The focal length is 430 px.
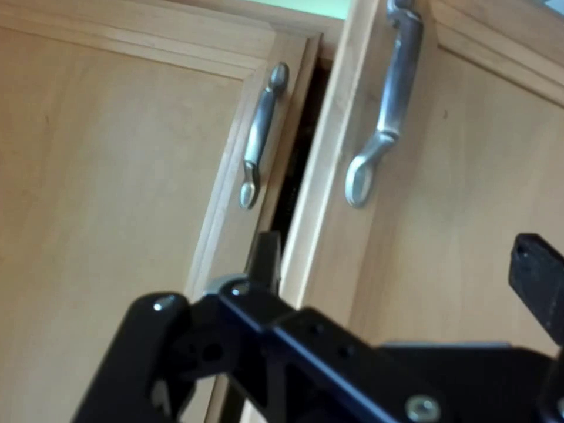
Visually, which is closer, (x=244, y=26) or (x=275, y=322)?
(x=275, y=322)

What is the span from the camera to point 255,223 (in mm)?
348

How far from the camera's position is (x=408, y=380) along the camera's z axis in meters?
0.073

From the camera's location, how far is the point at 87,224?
1.281ft

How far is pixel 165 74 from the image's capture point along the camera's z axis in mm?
401

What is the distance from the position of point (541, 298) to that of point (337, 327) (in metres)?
0.083

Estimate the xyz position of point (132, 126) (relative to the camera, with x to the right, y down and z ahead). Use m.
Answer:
(-0.133, -0.076, 0.398)

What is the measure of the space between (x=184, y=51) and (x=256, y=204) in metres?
0.158

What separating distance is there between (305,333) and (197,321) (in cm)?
3.5

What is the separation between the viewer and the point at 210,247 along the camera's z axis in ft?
1.160

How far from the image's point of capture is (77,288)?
1.258 ft

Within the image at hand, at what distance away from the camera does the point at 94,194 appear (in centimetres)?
39.4

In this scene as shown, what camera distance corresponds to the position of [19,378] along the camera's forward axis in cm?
38.2

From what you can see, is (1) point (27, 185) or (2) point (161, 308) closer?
(2) point (161, 308)

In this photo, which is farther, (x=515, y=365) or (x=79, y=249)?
(x=79, y=249)

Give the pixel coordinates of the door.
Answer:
(484, 158)

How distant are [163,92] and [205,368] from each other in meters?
0.330

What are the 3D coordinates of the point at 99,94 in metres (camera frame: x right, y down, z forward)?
(-0.165, -0.106, 0.408)
